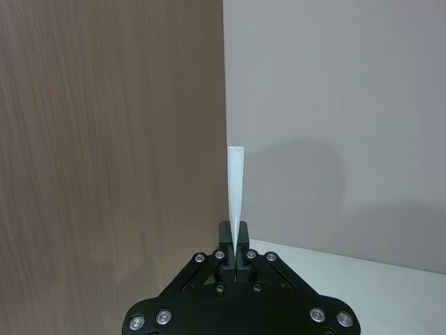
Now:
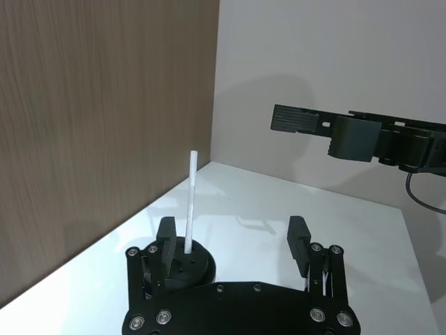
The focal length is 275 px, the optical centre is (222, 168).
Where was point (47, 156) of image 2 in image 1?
[51, 308]
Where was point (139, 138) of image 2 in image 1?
[157, 241]
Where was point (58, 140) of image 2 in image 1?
[65, 282]
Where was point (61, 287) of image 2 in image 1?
out of view
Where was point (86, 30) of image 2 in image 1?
[93, 146]
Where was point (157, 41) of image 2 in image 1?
[169, 133]
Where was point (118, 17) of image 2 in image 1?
[127, 122]
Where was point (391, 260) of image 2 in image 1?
out of view
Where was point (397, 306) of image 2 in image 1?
out of view
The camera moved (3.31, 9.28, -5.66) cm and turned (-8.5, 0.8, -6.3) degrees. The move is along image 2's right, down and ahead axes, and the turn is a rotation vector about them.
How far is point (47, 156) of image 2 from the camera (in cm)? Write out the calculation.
In image 1: (51, 308)
Lens distortion: small
Corrected for the turn = (51, 308) rotated by (8.5, -0.8, 6.3) degrees = (44, 243)
Parallax in y = 243 − 156 = 87 px
Pixels from centre = 243 − 168 = 75 px
Depth = (focal length × move down − pixels from centre × move ahead) / parallax = (275 × 9.28 − 75 × (-5.66)) / 87 = (2552 − (-424.5)) / 87 = 2976.5 / 87 = 34.2 cm
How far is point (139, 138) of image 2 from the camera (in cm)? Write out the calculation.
In image 1: (157, 241)
Lens distortion: small
Corrected for the turn = (157, 241) rotated by (8.5, -0.8, 6.3) degrees = (149, 191)
Parallax in y = 191 − 138 = 53 px
Pixels from centre = 191 − 168 = 23 px
Depth = (focal length × move down − pixels from centre × move ahead) / parallax = (275 × 9.28 − 23 × (-5.66)) / 53 = (2552 − (-130.18)) / 53 = 2682.18 / 53 = 50.6 cm
